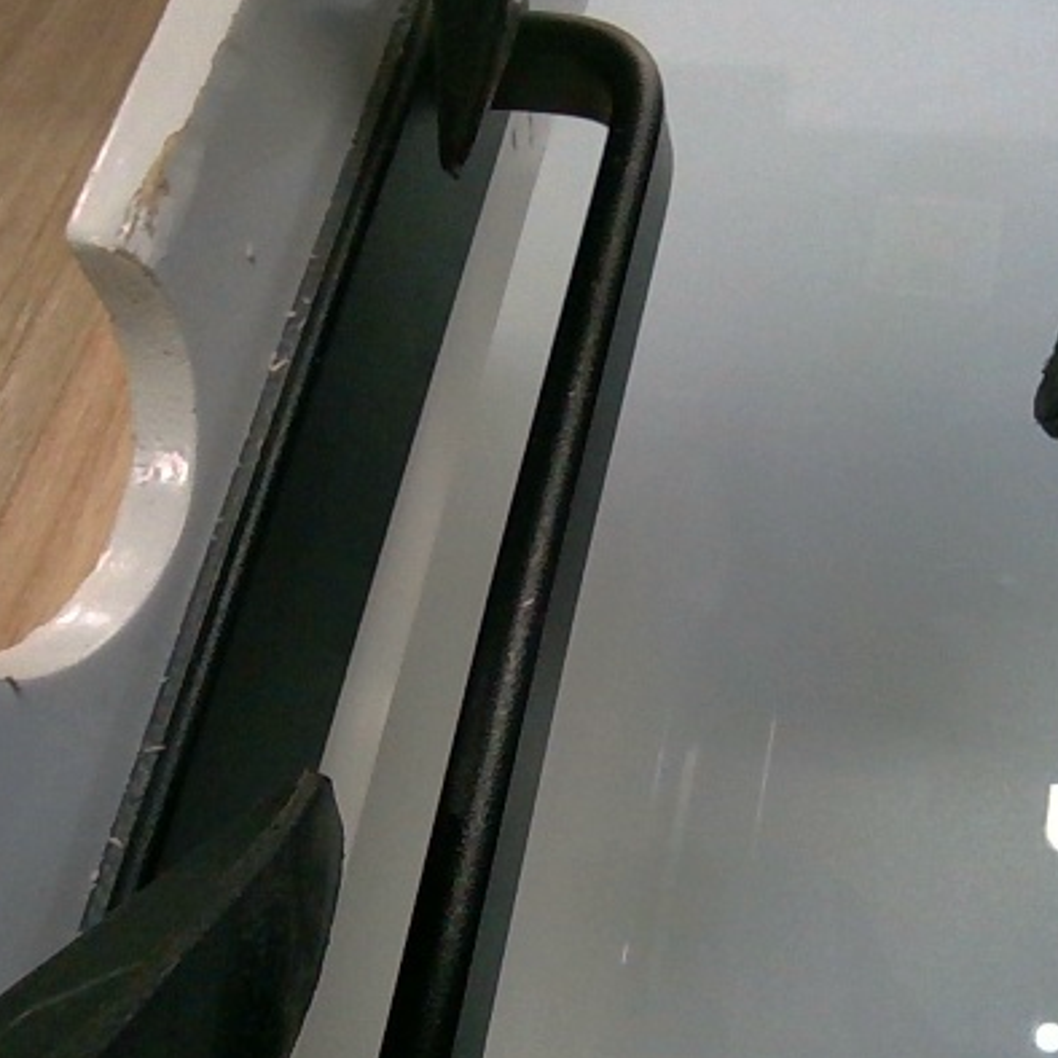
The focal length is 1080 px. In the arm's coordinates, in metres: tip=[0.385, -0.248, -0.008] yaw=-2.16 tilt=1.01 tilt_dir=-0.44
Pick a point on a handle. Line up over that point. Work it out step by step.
Handle: pixel (524, 661)
Spot straight below the gripper: (845, 1010)
Gap right in the image ≈ -0.021 m
Gap up in the image ≈ 0.016 m
Image right, in the arm's axes = (cos(yaw), sin(yaw)) = (cos(-2.16), sin(-2.16)) = (-0.556, -0.831)
Image up, in the arm's axes = (-sin(yaw), cos(yaw)) = (0.831, -0.556)
Move = gap right × image right + gap up × image up = -0.021 × (-0.556, -0.831) + 0.016 × (0.831, -0.556) = (0.025, 0.009) m
Goal = tip + move = (0.385, -0.248) + (0.025, 0.009) = (0.410, -0.239) m
Distance to move = √(0.025² + 0.009²) = 0.027 m
Lined up already (within 0.02 m)? 0.027 ≥ 0.02, so no
